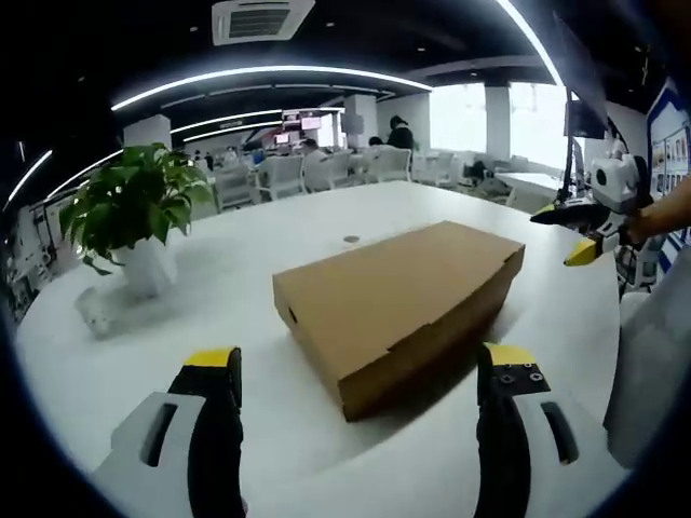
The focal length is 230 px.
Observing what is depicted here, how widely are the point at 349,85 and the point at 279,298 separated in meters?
6.533

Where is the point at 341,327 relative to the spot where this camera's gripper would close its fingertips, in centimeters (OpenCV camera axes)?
(-0.9, 0.8, 4.2)

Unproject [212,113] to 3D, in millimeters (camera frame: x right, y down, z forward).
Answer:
(-3969, -3756, 4525)

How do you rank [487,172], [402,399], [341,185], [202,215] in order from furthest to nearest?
[487,172], [341,185], [202,215], [402,399]

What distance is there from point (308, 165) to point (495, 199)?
10.733ft

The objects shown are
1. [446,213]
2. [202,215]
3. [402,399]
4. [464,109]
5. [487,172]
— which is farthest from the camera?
[464,109]

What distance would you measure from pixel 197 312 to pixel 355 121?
4011 mm

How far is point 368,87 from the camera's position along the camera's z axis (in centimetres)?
523.6

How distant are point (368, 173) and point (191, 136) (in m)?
5.509

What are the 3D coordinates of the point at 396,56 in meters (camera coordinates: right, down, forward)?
(0.836, -4.019, 3.424)

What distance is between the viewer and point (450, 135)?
4.739m

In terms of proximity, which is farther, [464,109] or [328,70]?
[464,109]

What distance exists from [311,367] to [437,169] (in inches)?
147.45

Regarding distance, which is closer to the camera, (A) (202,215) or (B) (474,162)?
(A) (202,215)

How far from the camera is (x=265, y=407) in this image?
0.180 metres

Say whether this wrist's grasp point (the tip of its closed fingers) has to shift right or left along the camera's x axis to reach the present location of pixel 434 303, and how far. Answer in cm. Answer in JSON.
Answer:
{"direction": "right", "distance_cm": 6.8}

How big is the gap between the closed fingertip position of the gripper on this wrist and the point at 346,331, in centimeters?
3.9

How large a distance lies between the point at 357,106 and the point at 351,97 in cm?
38.2

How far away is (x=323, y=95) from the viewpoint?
18.514 feet

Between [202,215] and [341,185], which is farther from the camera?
[341,185]

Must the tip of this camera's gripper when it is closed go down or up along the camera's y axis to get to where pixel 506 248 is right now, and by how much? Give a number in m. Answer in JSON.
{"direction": "up", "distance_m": 0.053}

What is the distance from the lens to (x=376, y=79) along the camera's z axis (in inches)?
181.35

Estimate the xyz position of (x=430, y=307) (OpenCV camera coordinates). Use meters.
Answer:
(0.061, 0.047, 0.179)

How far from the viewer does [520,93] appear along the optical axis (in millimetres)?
2964

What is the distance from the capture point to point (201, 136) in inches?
188.32

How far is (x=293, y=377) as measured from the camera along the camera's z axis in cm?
21.9

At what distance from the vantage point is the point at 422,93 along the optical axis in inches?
194.30
